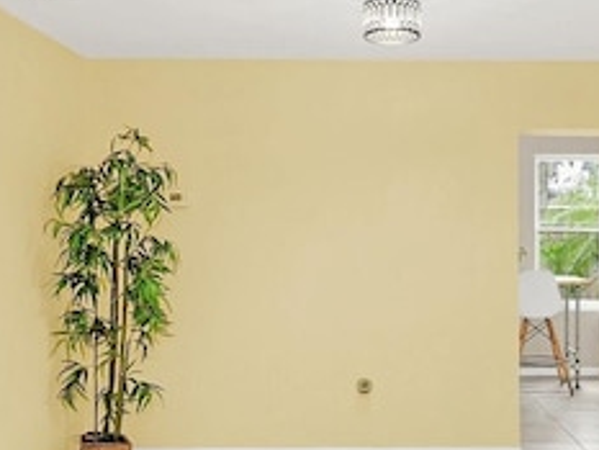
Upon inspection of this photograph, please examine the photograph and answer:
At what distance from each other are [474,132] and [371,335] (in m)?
1.36

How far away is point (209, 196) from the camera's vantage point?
4.96m

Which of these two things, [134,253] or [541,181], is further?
[541,181]

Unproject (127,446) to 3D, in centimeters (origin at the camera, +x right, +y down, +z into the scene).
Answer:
(-91, 120, 454)

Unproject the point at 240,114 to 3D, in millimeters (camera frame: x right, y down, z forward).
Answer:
(-332, -658, 4947)

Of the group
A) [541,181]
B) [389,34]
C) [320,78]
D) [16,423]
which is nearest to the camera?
[389,34]

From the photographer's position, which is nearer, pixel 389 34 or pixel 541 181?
pixel 389 34

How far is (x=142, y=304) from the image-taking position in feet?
14.6

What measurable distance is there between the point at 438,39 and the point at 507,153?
902 millimetres

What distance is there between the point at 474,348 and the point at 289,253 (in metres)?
1.25

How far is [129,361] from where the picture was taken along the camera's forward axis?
488 centimetres

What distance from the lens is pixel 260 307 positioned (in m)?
4.93

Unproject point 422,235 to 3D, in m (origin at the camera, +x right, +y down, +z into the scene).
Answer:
(0.75, 0.06, 4.84)

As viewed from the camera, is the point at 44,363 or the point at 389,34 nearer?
the point at 389,34

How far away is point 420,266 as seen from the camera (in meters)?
4.84

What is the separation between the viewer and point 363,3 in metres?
3.61

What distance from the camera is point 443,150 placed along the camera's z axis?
4.83 metres

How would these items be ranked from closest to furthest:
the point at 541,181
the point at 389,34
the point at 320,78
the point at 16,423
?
the point at 389,34
the point at 16,423
the point at 320,78
the point at 541,181

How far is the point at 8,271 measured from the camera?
13.4 feet

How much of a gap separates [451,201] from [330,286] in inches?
34.9

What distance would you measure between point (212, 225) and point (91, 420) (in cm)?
134

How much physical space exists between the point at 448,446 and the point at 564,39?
7.98ft

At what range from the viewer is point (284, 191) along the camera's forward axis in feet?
16.2
